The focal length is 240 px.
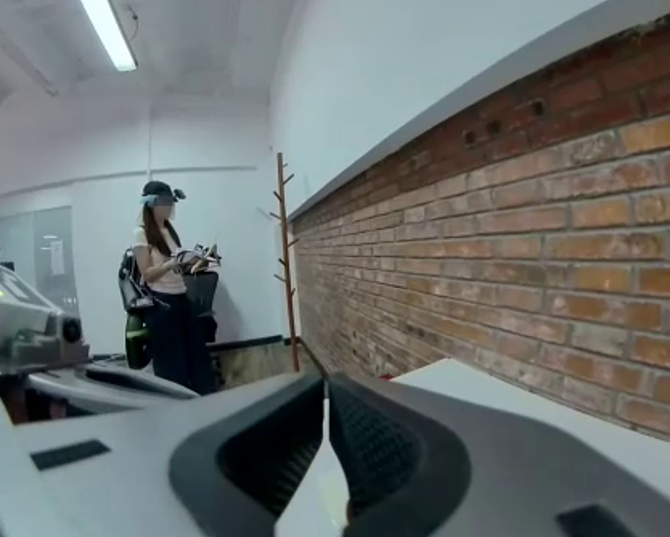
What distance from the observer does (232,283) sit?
8.688 feet

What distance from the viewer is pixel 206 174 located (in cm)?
245.7

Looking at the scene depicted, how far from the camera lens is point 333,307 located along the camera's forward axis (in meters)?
1.655

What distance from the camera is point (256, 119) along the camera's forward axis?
2613 millimetres

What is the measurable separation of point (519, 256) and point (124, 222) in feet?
10.755

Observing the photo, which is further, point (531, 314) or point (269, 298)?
point (269, 298)

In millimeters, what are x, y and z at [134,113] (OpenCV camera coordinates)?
(-2437, -1856, 2052)

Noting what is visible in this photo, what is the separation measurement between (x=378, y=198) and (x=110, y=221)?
2937mm

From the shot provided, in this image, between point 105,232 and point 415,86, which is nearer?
point 415,86

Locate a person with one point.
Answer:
[164, 282]

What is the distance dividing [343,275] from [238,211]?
1.804 m

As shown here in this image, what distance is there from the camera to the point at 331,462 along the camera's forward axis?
36.3 centimetres

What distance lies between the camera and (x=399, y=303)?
939 mm

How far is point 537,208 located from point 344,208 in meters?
1.002

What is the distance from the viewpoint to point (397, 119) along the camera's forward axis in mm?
592

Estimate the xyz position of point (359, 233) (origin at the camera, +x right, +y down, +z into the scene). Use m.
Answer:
(0.122, -0.173, 1.198)

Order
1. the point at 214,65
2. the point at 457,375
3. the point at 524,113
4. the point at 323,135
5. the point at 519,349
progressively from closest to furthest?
the point at 524,113, the point at 519,349, the point at 457,375, the point at 323,135, the point at 214,65

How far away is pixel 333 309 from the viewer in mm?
1659
